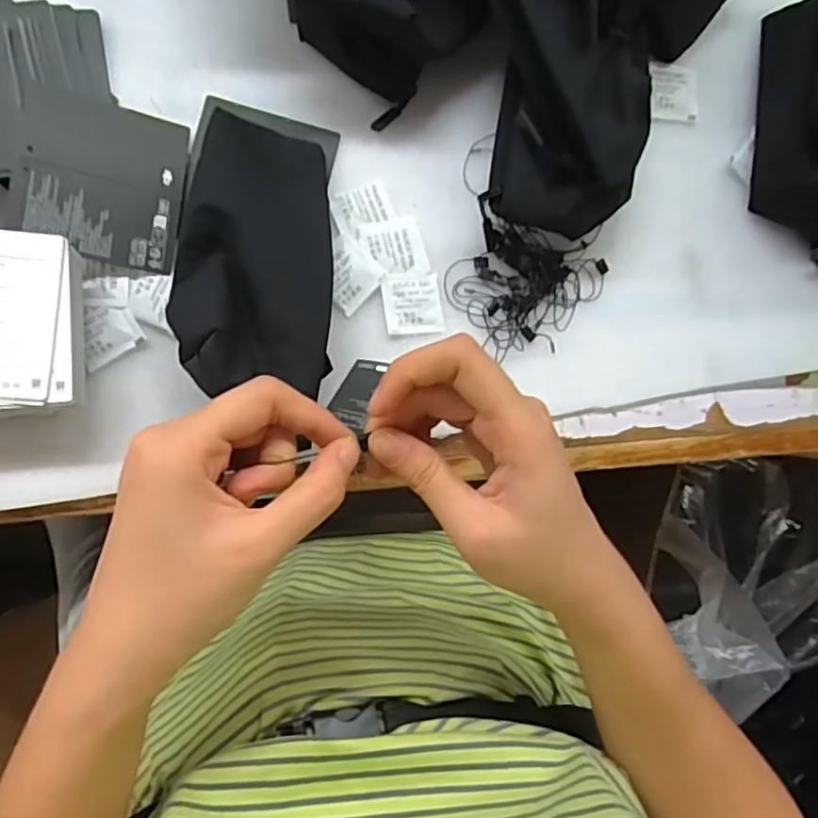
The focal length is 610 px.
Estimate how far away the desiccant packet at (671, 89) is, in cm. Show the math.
Edge pixels: (673, 64), (673, 122)
Actual span ≈ 4.3 cm
Span in the image = 122 − 64 = 58 px
Depth = focal length × actual span / span in the image = 610 × 4.3 / 58 = 45.2 cm
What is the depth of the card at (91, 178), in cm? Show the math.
Edge pixels: (19, 160), (181, 201)
Actual span ≈ 10.2 cm
Span in the image = √((181 − 19)² + (201 − 160)²) = 167 px
Depth = focal length × actual span / span in the image = 610 × 10.2 / 167 = 37.3 cm
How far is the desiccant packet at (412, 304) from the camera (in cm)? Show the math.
Edge pixels: (412, 272), (412, 336)
Actual span ≈ 4.2 cm
Span in the image = 336 − 272 = 64 px
Depth = focal length × actual span / span in the image = 610 × 4.2 / 64 = 40.0 cm
